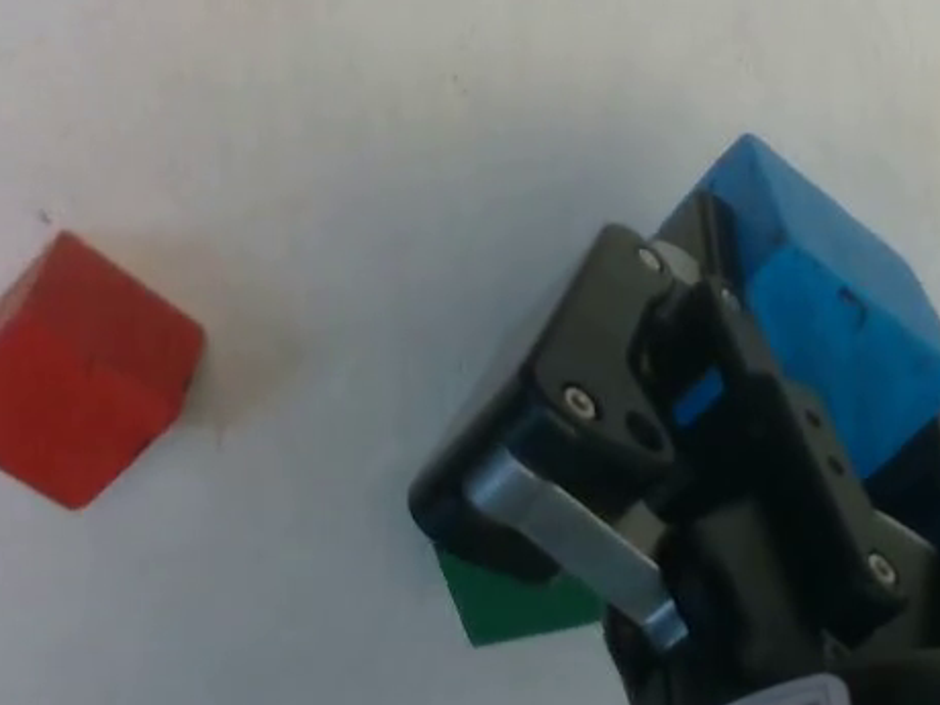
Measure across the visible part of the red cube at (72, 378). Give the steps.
Physical size ~ 6.5 cm
Endpoints: (7, 470), (140, 284)
Apparent size = sqrt((140 - 7)**2 + (470 - 284)**2) = 229 px
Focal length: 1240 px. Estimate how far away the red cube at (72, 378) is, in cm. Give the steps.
Depth = focal length * physical size / apparent size = 1240 * 6.5 / 229 = 35.2 cm
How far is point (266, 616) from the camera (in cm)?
46.1
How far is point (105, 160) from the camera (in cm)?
34.9
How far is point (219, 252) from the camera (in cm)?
36.9
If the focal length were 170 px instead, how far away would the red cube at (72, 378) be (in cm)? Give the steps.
Depth = focal length * physical size / apparent size = 170 * 6.5 / 229 = 4.8 cm
